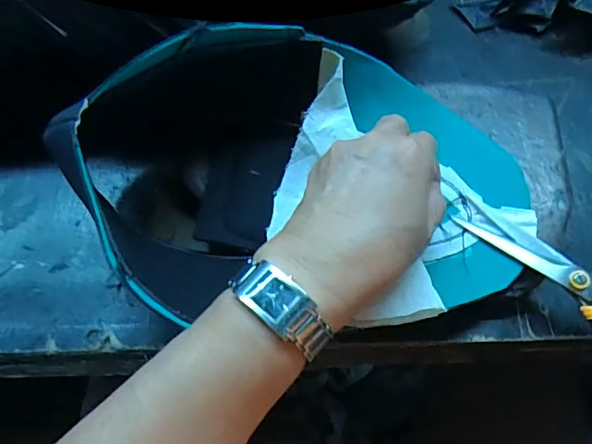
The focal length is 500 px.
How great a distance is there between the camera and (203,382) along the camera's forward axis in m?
0.209

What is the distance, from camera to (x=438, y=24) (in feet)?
1.422

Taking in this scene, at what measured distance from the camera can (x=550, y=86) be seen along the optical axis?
0.405 meters

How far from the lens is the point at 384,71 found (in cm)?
33.6

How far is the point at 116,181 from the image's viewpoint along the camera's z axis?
37.0 centimetres

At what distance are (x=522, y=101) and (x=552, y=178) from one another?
67 mm

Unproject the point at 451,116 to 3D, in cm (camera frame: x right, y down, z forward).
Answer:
(10.8, -7.3, 34.5)

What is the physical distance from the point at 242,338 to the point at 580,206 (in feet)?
0.885

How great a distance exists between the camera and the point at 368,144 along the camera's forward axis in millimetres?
261

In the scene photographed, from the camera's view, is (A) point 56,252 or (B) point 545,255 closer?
(B) point 545,255

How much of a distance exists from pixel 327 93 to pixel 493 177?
126 mm

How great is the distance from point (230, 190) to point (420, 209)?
14.0 centimetres

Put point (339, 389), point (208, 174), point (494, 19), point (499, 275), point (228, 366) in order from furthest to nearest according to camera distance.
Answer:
point (339, 389) > point (494, 19) > point (208, 174) > point (499, 275) > point (228, 366)

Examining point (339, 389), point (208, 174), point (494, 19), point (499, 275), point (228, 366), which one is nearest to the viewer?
point (228, 366)

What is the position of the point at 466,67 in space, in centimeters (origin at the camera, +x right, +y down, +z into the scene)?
(14.2, -12.9, 41.4)

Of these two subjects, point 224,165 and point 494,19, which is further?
point 494,19

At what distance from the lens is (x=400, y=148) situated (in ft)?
0.834

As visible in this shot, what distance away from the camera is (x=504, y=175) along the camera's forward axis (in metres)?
0.336

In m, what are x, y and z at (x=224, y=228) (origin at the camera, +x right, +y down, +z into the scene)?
(-0.046, 0.004, 0.325)

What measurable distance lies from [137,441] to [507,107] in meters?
0.332

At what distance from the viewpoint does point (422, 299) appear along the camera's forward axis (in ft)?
0.919

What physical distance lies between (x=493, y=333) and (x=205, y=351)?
0.654 feet

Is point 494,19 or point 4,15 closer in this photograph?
point 4,15
